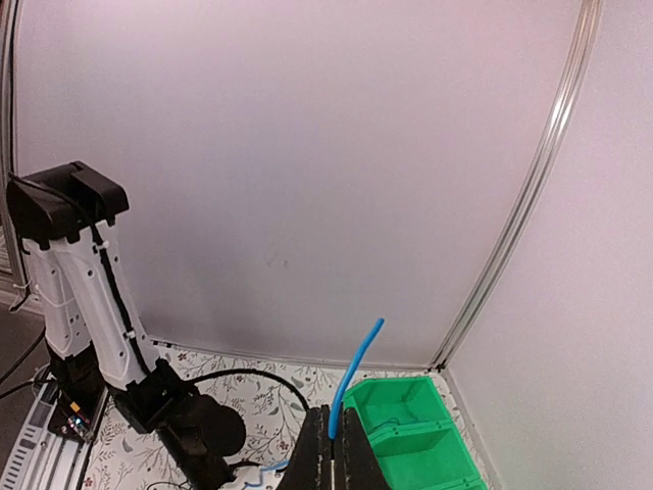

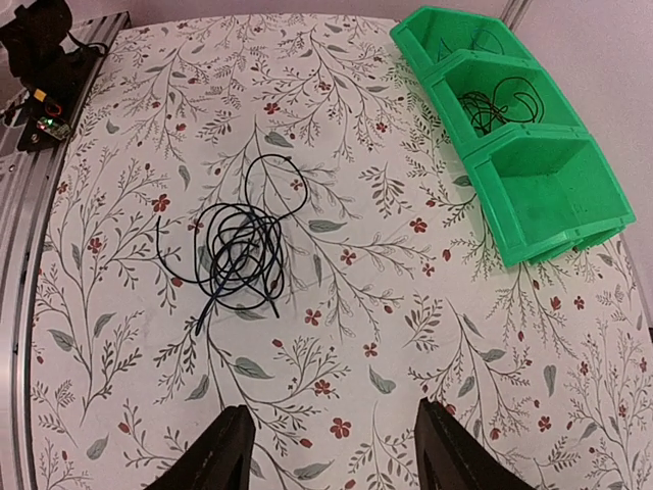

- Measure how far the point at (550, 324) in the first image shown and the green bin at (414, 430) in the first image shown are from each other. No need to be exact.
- 310 mm
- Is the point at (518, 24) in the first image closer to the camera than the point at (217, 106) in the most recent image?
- No
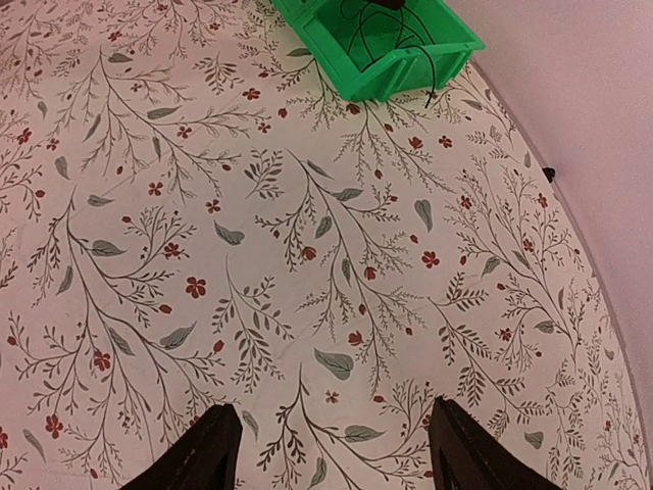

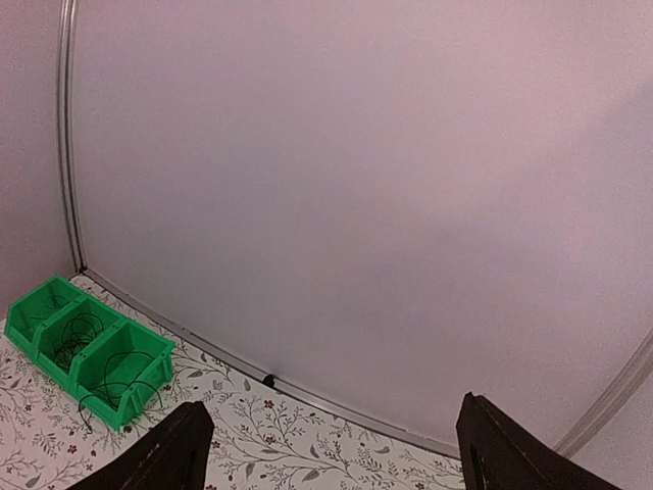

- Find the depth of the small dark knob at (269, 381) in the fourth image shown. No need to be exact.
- 623 mm
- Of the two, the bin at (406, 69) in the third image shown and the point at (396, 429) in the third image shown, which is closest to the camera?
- The point at (396, 429) in the third image shown
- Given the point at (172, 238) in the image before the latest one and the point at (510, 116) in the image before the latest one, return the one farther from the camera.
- The point at (510, 116) in the image before the latest one
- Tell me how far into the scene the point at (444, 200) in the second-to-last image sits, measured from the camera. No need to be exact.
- 330 mm
